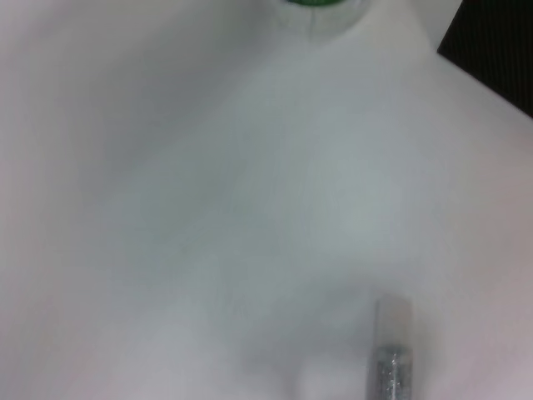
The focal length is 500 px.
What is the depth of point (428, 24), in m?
0.264
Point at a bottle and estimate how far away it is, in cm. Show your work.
Position in the image: (319, 18)
Opposite edges: (279, 19), (357, 19)
Size in the image = 357 − 279 = 78 px
Actual size ≈ 4.1 cm
Depth = focal length × actual size / size in the image = 500 × 4.1 / 78 = 26.3 cm
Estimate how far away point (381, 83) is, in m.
0.257
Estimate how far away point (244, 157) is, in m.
0.250
